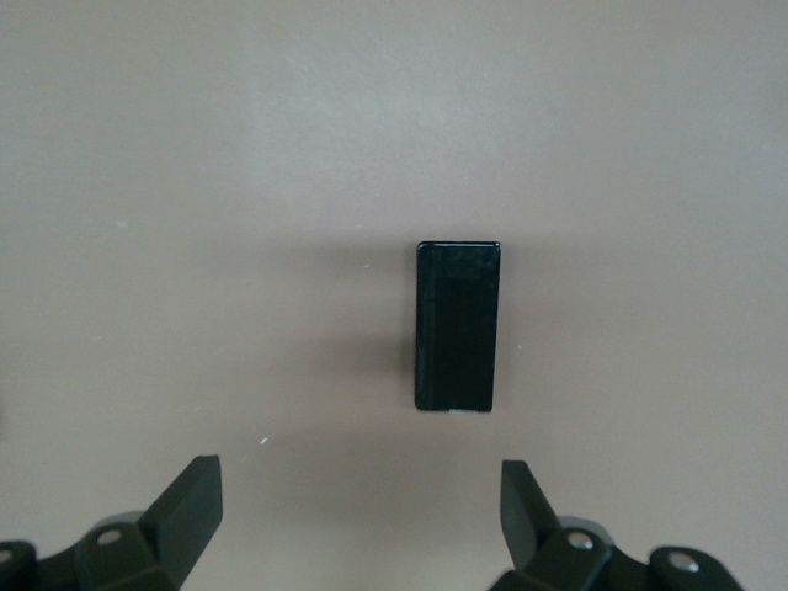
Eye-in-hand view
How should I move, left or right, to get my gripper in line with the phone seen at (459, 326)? right
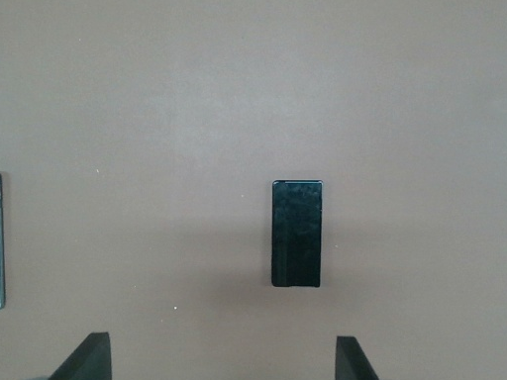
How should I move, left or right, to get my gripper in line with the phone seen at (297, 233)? right
